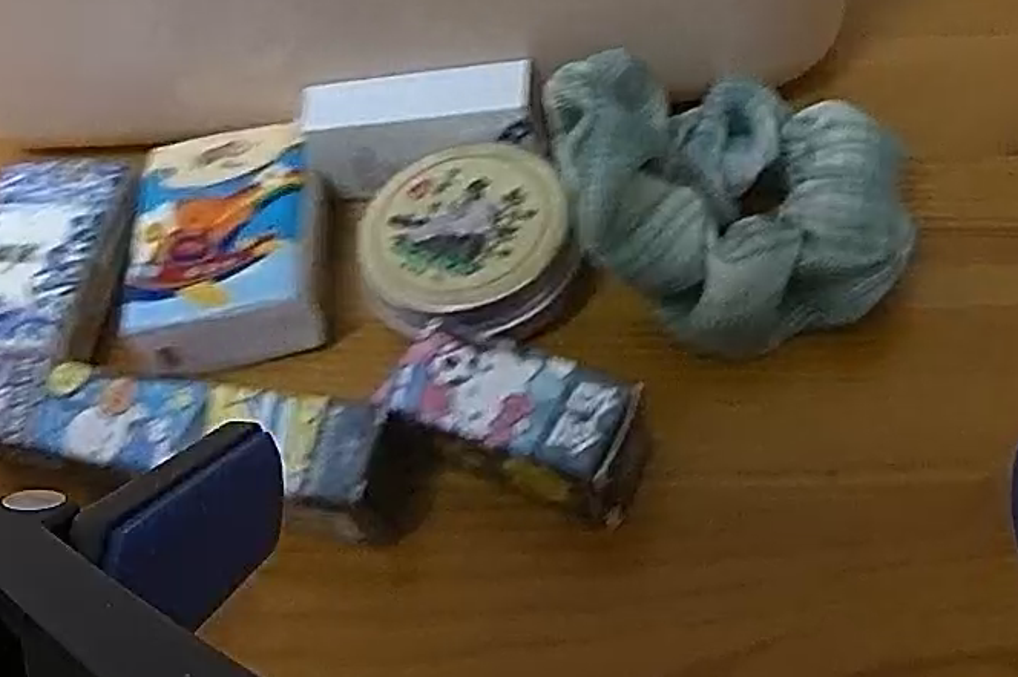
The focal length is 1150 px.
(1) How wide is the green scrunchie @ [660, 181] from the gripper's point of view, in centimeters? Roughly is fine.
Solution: 8 cm
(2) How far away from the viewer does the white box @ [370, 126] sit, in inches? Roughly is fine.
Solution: 11 in
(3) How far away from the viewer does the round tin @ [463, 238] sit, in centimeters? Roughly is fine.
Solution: 26 cm
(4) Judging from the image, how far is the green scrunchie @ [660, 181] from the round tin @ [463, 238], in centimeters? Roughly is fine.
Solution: 5 cm
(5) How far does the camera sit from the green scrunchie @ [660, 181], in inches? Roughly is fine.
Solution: 10 in
